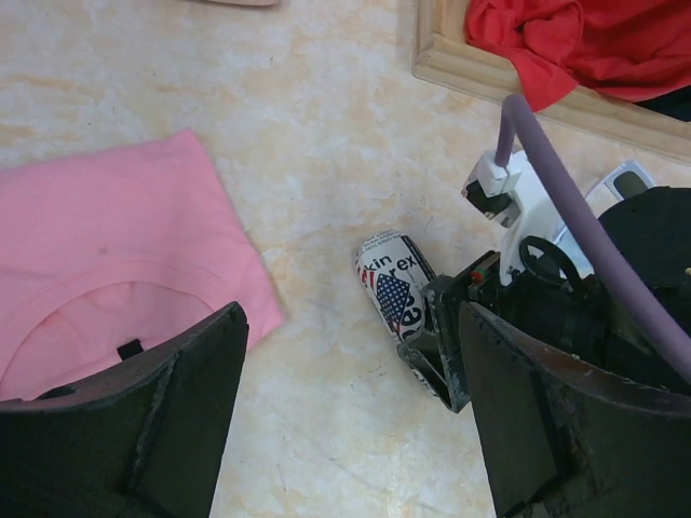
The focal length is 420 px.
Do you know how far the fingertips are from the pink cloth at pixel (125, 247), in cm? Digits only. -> 23.6
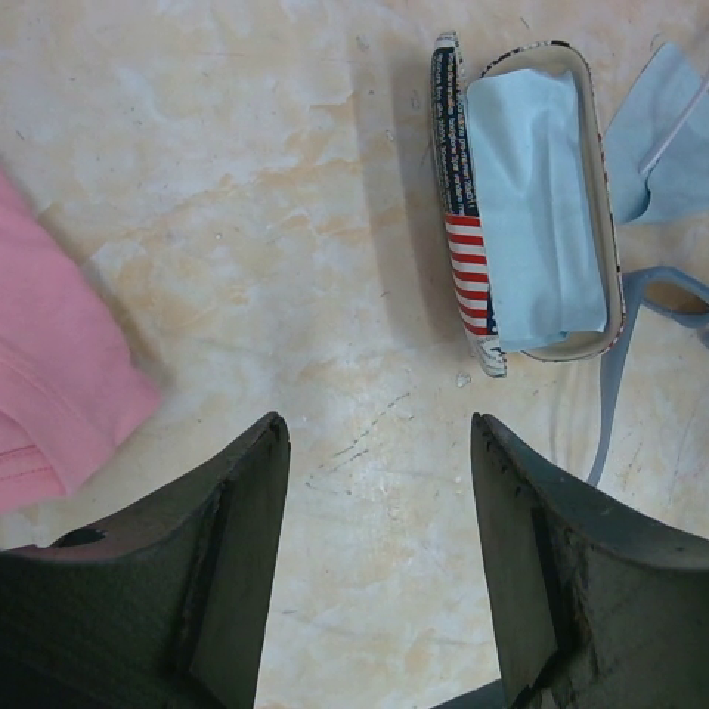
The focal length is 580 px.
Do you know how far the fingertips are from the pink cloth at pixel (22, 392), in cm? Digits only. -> 14.2
